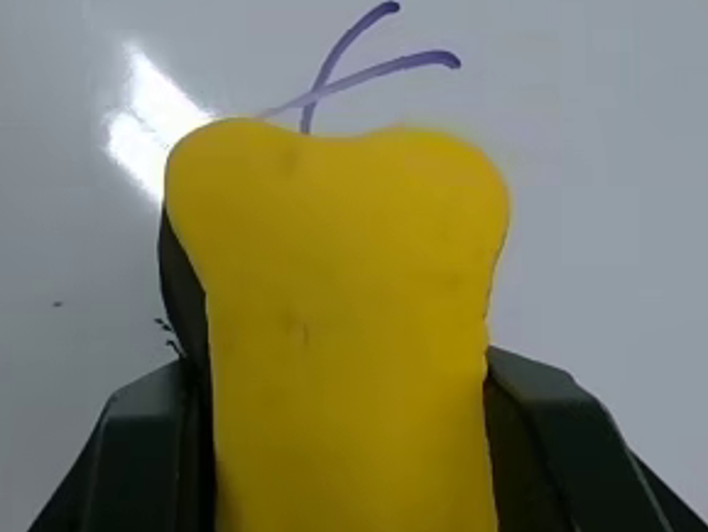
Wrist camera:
Tell me the distance from the viewpoint to the surface at (x=527, y=87). -> Looks like 16.8 cm.
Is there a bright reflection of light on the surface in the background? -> Yes, a bright glare shows on the surface towards the upper left.
Depth comparison between the surface at (x=559, y=172) and the eraser at (x=351, y=452): which is farther? -> The surface at (x=559, y=172), I'd say.
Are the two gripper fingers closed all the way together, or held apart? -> The gripper fingers are held apart, with an object between them.
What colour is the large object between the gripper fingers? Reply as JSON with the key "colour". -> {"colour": "yellow"}
how far between the eraser at (x=351, y=452) and the surface at (x=559, y=172) -> Just about 9.2 cm.
